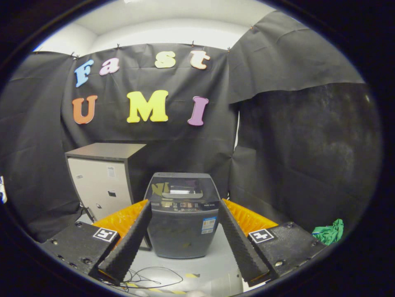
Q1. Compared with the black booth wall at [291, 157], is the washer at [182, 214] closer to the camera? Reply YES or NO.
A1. YES.

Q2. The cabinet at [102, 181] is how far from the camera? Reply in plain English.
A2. I'd say 46.7 cm.

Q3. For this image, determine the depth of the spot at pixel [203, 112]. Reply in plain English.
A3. That's 113.2 cm.

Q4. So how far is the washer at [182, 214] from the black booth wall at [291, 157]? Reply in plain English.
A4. They're about 66.7 cm apart.

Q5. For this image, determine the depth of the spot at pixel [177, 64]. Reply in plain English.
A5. It's 96.9 cm away.

